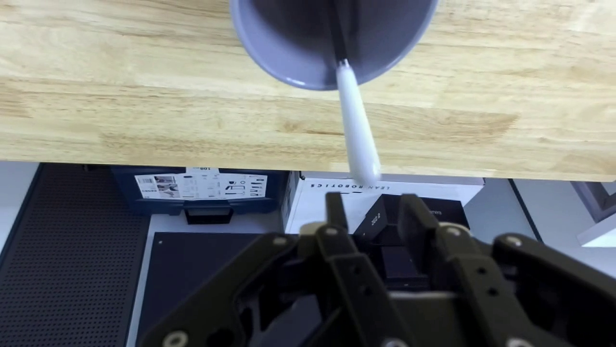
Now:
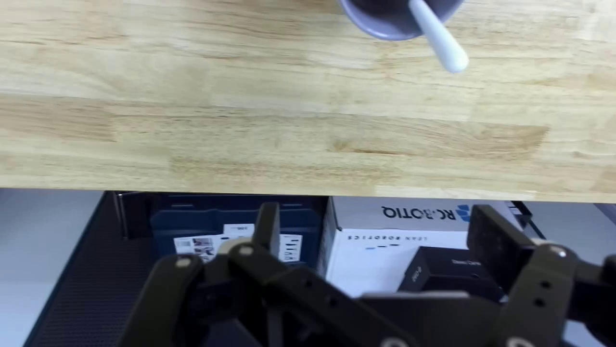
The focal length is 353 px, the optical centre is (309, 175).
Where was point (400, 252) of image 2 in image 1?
[362, 198]
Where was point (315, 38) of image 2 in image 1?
hidden
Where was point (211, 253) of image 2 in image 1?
[176, 190]
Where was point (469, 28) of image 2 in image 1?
[444, 13]
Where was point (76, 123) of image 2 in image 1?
out of view
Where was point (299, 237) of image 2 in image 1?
[264, 177]
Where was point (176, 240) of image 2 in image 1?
[137, 177]
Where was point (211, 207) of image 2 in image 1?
hidden
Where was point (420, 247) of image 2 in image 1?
[382, 195]
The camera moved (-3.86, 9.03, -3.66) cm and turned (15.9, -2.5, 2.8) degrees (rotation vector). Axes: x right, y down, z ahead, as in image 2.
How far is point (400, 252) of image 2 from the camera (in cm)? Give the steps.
In image 1: (362, 198)
Lens distortion: small
With the camera's turn undone = (362, 198) rotated by (-15.9, 2.5, -2.8) degrees = (385, 298)
Disparity in y = 298 − 252 = 46 px
Pixels from centre = 298 − 175 = 123 px
Depth = (focal length × move down − pixels from centre × move ahead) ÷ disparity = (353 × 9.03 − 123 × (-3.66)) ÷ 46 = (3187.59 − (-450.18)) ÷ 46 = 3637.77 ÷ 46 = 79.1 cm
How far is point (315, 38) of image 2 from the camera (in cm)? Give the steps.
In image 1: hidden, so can't triangulate
Depth ≈ 33.6 cm
